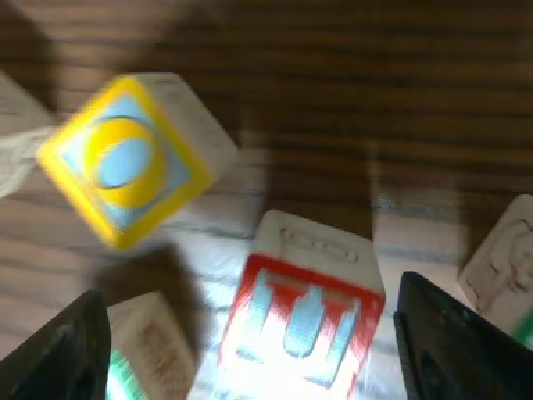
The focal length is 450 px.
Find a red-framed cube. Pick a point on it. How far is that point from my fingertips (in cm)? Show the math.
Where the fingertips would meet: pixel (239, 323), depth ≈ 9.5 cm
Red-framed cube: pixel (310, 297), depth ≈ 9.4 cm
Forward = object depth - fingertip depth = 9.4 - 9.5 = -0.1 cm
Right of the fingertips ≈ 1.5 cm
Down from the fingertips ≈ -0.5 cm
Straight-line distance = √(forward² + right² + down²) = √((-0.1)² + 1.5² + (-0.5)²) = 1.6 cm
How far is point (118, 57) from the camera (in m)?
0.124
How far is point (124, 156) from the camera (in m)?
0.097
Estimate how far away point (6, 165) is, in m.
0.119
